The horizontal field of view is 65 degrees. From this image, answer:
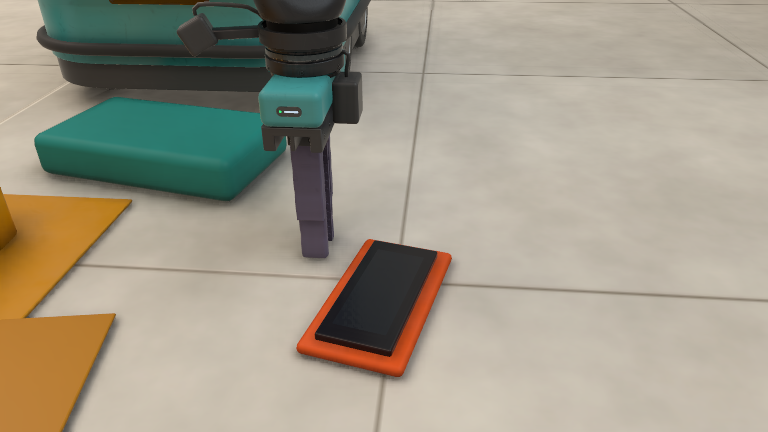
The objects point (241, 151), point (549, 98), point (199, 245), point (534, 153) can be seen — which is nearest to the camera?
point (199, 245)

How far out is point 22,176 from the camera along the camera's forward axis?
0.727 meters

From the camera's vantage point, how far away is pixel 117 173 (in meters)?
0.687

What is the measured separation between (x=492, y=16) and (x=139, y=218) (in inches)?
40.86

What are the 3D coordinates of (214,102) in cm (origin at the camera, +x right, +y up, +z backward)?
(-26.2, 17.6, -93.9)

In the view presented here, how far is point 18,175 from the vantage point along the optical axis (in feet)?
2.393

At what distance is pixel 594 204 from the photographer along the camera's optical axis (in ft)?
2.157

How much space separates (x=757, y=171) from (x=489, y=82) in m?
0.428

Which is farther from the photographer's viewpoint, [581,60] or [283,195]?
[581,60]

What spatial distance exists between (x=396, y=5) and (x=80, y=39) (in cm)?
85.9

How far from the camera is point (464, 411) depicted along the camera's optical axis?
1.364 feet

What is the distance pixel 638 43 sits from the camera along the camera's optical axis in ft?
3.954

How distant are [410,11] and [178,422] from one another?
49.13 inches

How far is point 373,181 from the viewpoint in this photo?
2.323ft

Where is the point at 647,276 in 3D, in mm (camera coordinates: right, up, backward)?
(237, -54, -546)

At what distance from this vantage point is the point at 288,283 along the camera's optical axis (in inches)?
21.31

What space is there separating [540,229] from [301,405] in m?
0.313

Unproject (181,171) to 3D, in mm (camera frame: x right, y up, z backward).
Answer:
(-219, 48, -657)

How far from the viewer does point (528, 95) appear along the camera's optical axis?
3.128ft

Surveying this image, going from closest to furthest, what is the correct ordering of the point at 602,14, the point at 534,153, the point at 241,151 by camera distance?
the point at 241,151, the point at 534,153, the point at 602,14

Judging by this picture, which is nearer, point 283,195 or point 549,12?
point 283,195

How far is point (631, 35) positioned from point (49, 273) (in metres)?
1.162

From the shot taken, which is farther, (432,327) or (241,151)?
(241,151)
